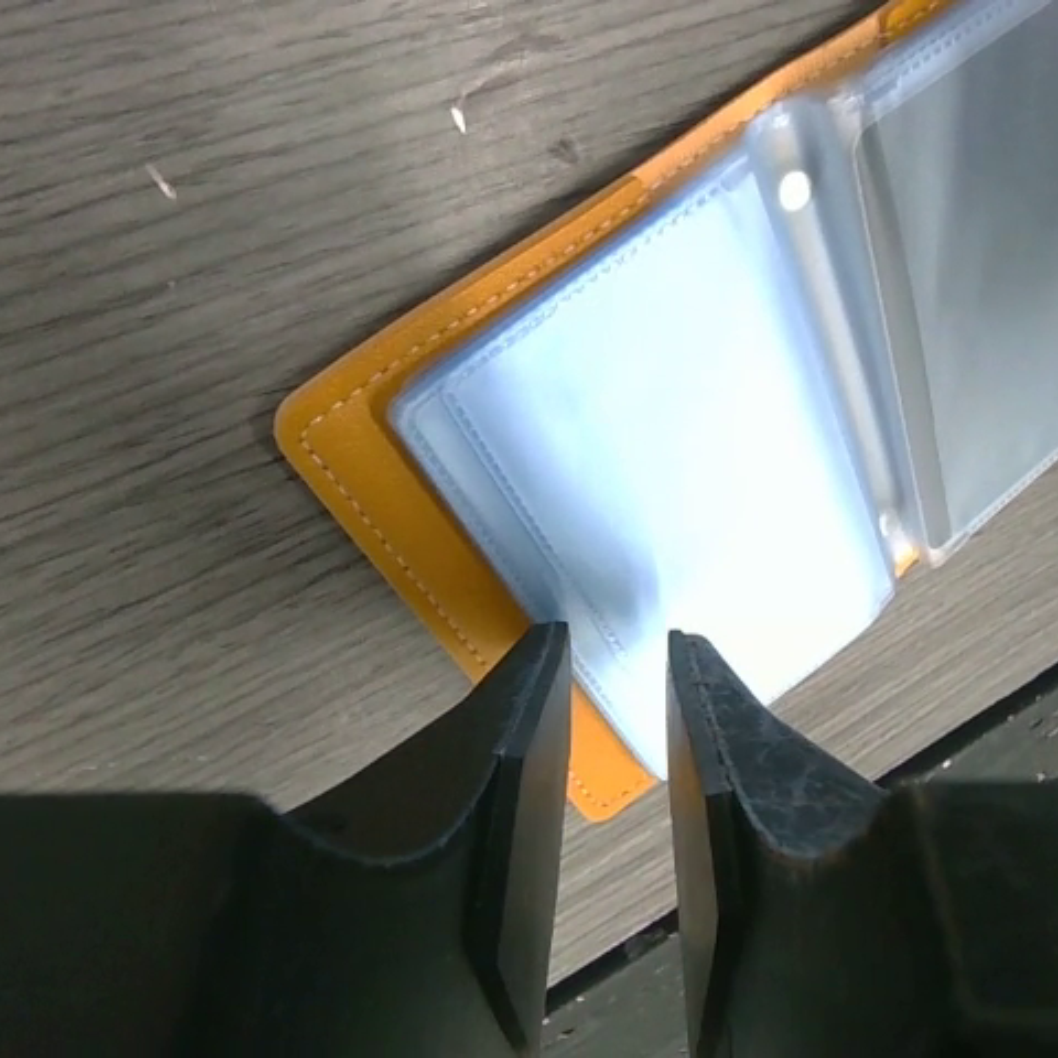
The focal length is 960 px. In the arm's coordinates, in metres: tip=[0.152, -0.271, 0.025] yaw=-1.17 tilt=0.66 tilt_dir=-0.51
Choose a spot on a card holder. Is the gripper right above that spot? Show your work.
Card holder: pixel (710, 413)
Where the gripper would land: (595, 634)
Gap right in the picture ≈ 0.020 m
Gap up in the picture ≈ 0.034 m
Picture right, in the arm's axes = (cos(yaw), sin(yaw)) = (cos(-1.17), sin(-1.17)) = (0.390, -0.921)
Picture up, in the arm's axes = (-sin(yaw), cos(yaw)) = (0.921, 0.390)
Move = gap right × picture right + gap up × picture up = 0.020 × (0.390, -0.921) + 0.034 × (0.921, 0.390) = (0.039, -0.005) m
Target = tip + move = (0.152, -0.271) + (0.039, -0.005) = (0.191, -0.276) m
Distance to move = √(0.039² + (-0.005)²) = 0.039 m
Lined up (within 0.02 m)? 0.039 ≥ 0.02, so no
